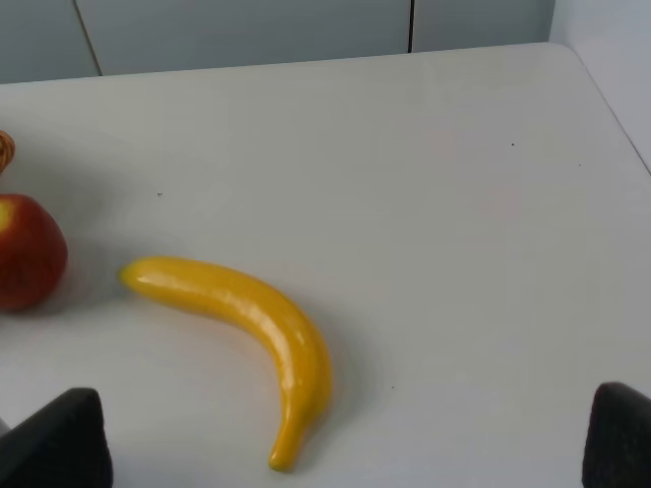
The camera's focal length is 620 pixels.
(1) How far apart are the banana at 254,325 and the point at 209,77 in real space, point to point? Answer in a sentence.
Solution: As the crow flies, the banana at 254,325 to the point at 209,77 is 32.3 centimeters.
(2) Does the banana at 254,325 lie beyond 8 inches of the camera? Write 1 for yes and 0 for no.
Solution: 1
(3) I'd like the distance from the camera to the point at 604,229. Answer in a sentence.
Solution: The depth of the point at 604,229 is 49.5 centimeters.
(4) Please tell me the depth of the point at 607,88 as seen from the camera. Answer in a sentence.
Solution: The point at 607,88 has a depth from the camera of 60.4 centimeters.
